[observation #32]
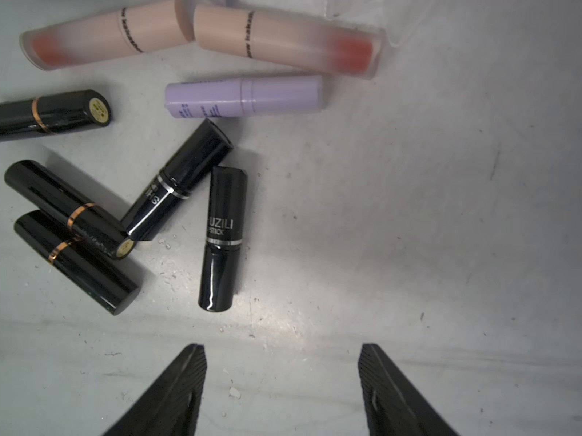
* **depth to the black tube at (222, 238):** 13 cm.
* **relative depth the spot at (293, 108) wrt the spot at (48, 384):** -5 cm.
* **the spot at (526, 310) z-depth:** 14 cm.
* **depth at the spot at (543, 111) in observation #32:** 13 cm.
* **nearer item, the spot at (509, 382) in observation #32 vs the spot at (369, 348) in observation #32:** The spot at (369, 348) in observation #32.
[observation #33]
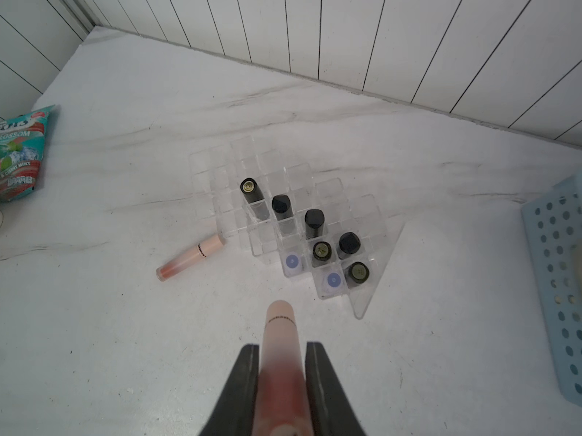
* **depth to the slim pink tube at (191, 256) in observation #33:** 32 cm.
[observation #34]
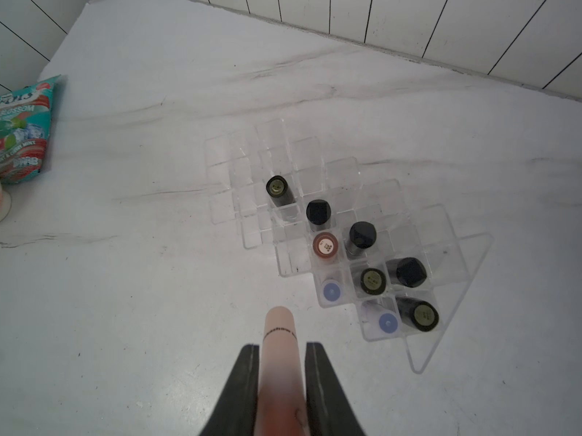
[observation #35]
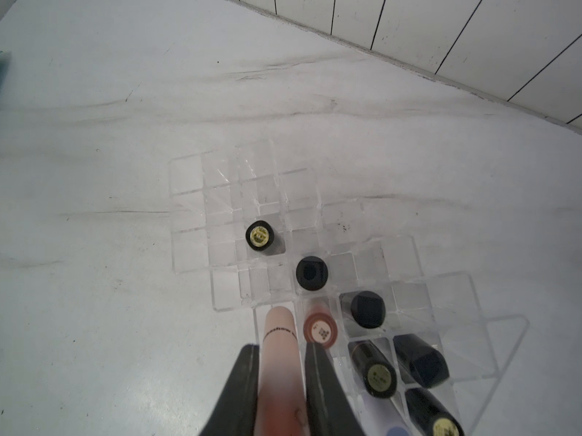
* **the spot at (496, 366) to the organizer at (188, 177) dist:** 32 cm.
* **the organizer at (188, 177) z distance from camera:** 26 cm.
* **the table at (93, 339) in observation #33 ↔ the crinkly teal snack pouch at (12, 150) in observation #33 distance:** 33 cm.
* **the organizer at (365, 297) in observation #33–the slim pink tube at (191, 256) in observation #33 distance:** 23 cm.
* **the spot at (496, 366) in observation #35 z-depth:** 20 cm.
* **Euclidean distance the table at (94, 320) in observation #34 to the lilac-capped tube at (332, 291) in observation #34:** 30 cm.
